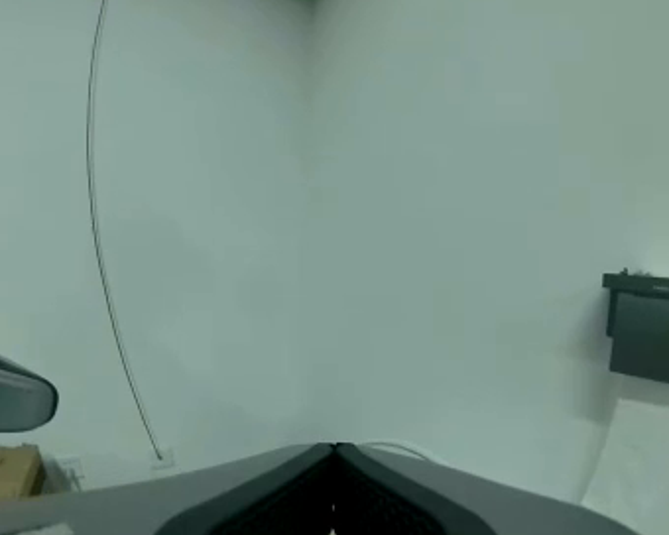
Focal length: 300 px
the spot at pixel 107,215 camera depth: 83.0 cm
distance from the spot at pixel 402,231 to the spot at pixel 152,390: 95.5 cm
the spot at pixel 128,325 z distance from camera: 85.2 cm
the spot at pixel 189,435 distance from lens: 92.8 cm
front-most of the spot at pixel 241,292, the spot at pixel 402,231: the spot at pixel 402,231
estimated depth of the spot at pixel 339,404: 95.2 cm
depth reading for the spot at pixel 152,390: 87.3 cm
